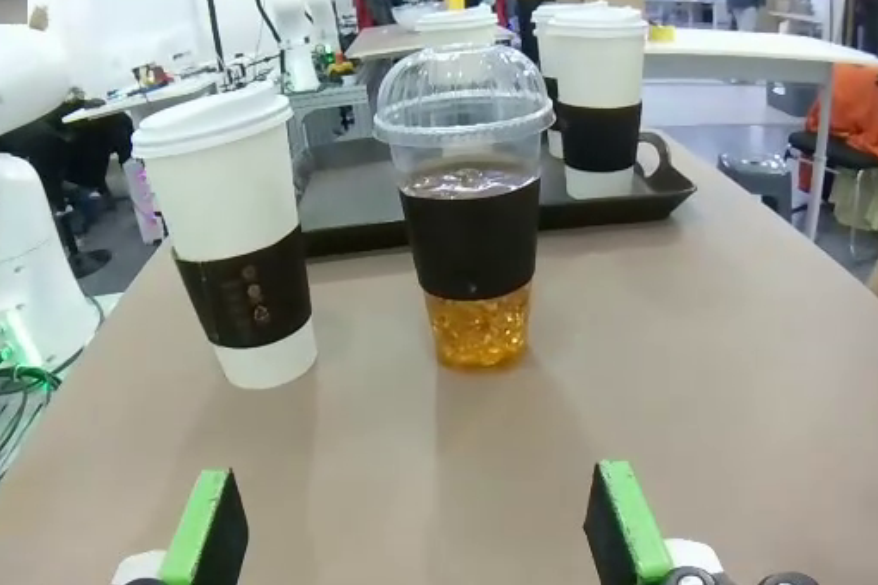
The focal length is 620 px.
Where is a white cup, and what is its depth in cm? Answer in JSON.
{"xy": [236, 236], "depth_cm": 31.0}
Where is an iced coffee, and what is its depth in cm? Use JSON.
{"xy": [465, 203], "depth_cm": 29.5}
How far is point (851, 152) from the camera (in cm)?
208.7
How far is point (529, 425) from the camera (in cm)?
31.4
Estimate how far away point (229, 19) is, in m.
2.417
